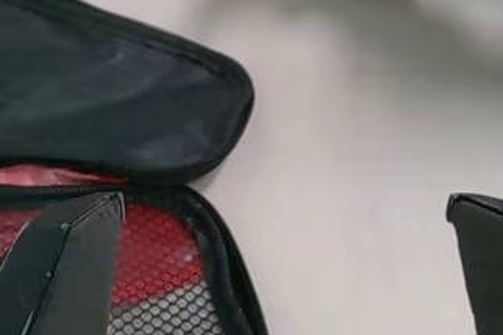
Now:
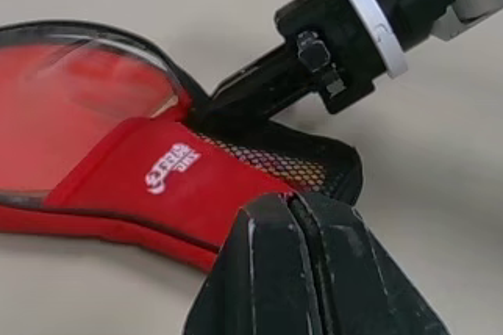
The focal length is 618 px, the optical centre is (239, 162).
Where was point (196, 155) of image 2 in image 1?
moved
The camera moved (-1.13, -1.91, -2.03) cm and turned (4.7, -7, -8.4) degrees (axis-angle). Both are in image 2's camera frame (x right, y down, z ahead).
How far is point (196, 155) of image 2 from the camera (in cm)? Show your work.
In image 1: it moved, so can't triangulate
Depth by eye ≈ 30.2 cm
